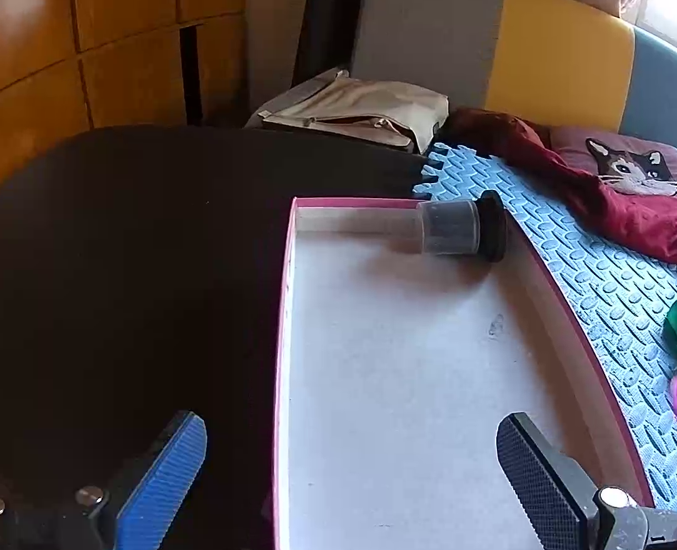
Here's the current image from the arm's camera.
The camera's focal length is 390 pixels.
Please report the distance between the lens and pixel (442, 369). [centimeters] Roughly 22.0cm from the viewpoint.
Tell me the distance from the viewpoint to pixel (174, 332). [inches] Estimated at 10.0in.
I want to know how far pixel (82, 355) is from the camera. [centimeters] It's about 23.5cm away.
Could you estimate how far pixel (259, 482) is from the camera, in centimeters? Maybe 17.6cm.
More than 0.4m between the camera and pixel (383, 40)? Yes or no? yes
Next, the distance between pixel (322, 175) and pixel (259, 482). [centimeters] Estimated: 33.7cm.
